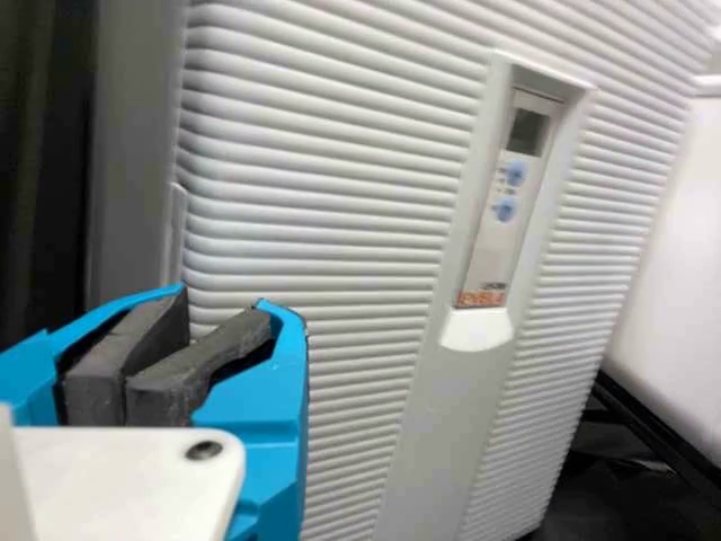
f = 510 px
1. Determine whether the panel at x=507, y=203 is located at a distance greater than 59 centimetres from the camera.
No
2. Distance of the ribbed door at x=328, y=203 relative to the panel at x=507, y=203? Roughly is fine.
11 centimetres
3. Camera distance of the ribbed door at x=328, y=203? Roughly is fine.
21 centimetres
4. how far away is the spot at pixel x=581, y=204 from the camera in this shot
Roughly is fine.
30 centimetres
